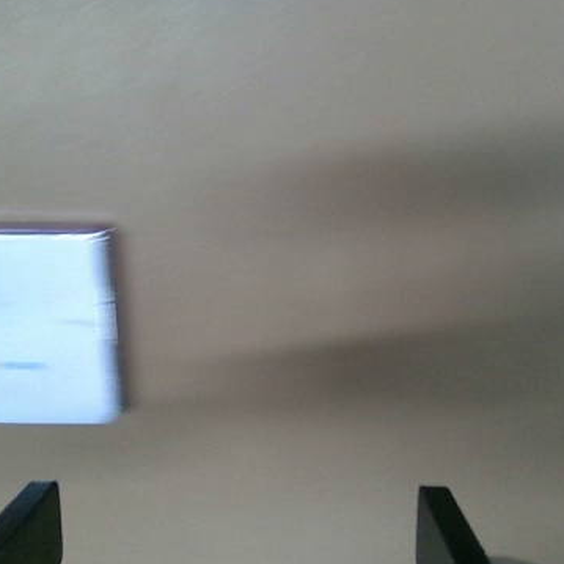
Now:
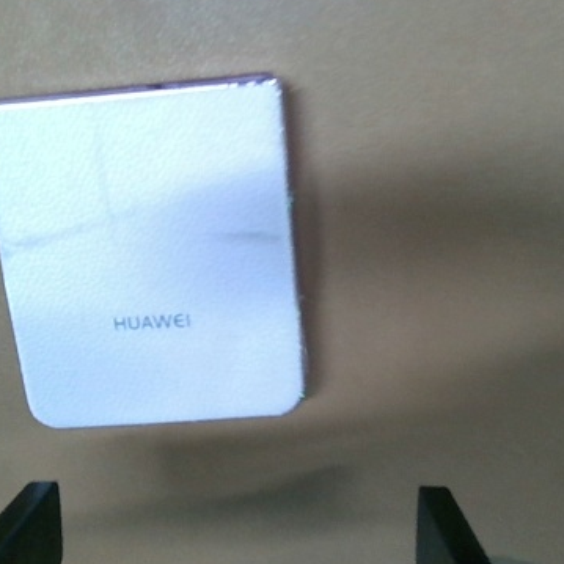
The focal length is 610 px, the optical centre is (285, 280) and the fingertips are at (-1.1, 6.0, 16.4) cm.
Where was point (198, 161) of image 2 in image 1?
[50, 276]
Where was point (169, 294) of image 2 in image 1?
[32, 351]
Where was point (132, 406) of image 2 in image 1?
[11, 414]
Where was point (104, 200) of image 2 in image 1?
out of view
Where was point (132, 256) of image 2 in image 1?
[10, 328]
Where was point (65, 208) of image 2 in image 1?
out of view
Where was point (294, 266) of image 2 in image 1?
[110, 338]
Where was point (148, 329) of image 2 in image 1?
[20, 370]
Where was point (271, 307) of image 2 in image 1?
[92, 362]
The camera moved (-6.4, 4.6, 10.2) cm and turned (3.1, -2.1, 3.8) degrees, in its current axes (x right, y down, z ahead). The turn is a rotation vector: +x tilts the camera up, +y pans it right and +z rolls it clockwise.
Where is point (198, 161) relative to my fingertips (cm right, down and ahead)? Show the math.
In image 1: (50, 276)
Lens distortion: small
Corrected for the turn = (50, 276) rotated by (-3.1, 2.1, -3.8) degrees = (76, 324)
Parallax in y = 324 - 161 = 163 px
Pixels from centre = 324 - 280 = 44 px
Depth = (focal length * move down - pixels from centre * move ahead) / parallax = (610 * 4.6 - 44 * 10.2) / 163 = (2806 - 448.8) / 163 = 2357.2 / 163 = 14.5 cm
Right of the camera = (x - centre x) * depth / focal length = (198 - 285) * 14.5 / 610 = -2.1 cm
Down from the camera = (y - centre y) * depth / focal length = (161 - 280) * 14.5 / 610 = -2.8 cm
Offset = (right, down, depth) - fingertips = (-2.1, -2.8, 14.5) - (-1.1, 6.0, 16.4) = (-1.0, -8.8, -1.9) cm
If I closed now, would that point be between the fingertips? no
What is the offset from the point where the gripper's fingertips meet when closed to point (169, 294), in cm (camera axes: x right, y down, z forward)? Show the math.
In image 1: (32, 351)
Lens distortion: small
Corrected for the turn = (32, 351) rotated by (-3.1, 2.1, -3.8) degrees = (62, 399)
Parallax in x = 62 - 169 = -107 px
Pixels from centre = 62 - 285 = -223 px
Depth = (focal length * move right - pixels from centre * move ahead) / parallax = (610 * (-6.4) - (-223) * 10.2) / (-107) = (-3904 - (-2274.6)) / (-107) = -1629.4 / (-107) = 15.2 cm
Right of the camera = (x - centre x) * depth / focal length = (169 - 285) * 15.2 / 610 = -2.9 cm
Down from the camera = (y - centre y) * depth / focal length = (294 - 280) * 15.2 / 610 = 0.3 cm
Offset = (right, down, depth) - fingertips = (-2.9, 0.3, 15.2) - (-1.1, 6.0, 16.4) = (-1.8, -5.7, -1.2) cm
If I closed now, would that point be between the fingertips? no
